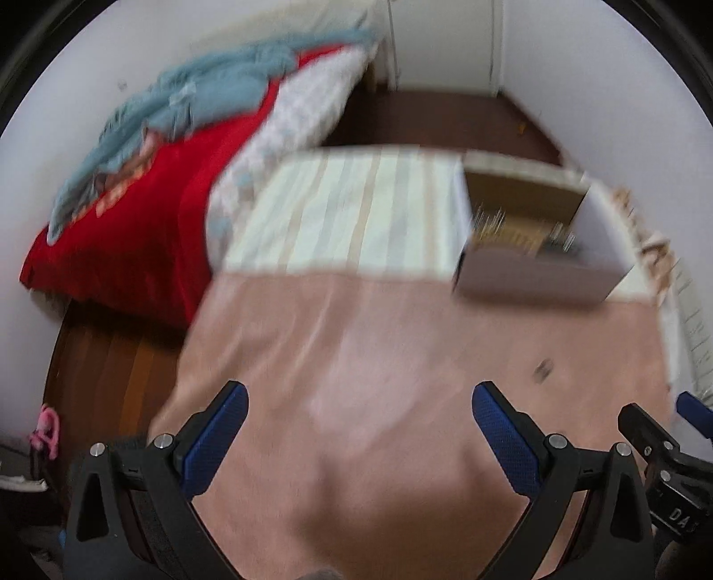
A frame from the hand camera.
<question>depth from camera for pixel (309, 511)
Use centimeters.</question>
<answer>16.4 cm.</answer>
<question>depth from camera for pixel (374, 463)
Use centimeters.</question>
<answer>18.1 cm.</answer>
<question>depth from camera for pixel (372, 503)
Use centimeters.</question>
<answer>16.5 cm.</answer>
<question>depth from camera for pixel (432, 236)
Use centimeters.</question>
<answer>28.2 cm.</answer>
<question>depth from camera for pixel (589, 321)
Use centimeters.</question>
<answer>20.9 cm.</answer>
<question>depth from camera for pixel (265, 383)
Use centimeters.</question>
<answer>22.1 cm.</answer>
